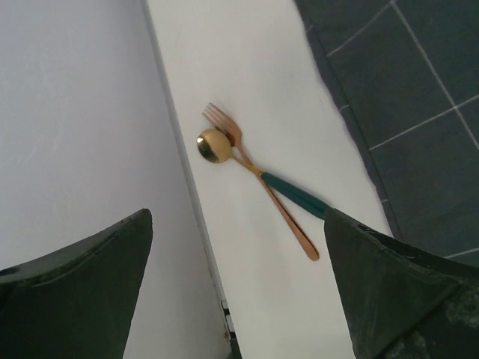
### Seen from the wrist camera, if the copper fork at pixel (296, 228) were carried over to a box held by the gripper, which way would the copper fork at pixel (296, 228) move, left or right?
Left

### Copying the photo's arrangement of the copper fork at pixel (296, 228) and the gold spoon at pixel (211, 146) onto a shelf, which side would the copper fork at pixel (296, 228) occupy, left or right?
Right

### If a printer prints this photo starting from its top edge, which of the gold spoon at pixel (211, 146) or the copper fork at pixel (296, 228) gets printed first?
The gold spoon

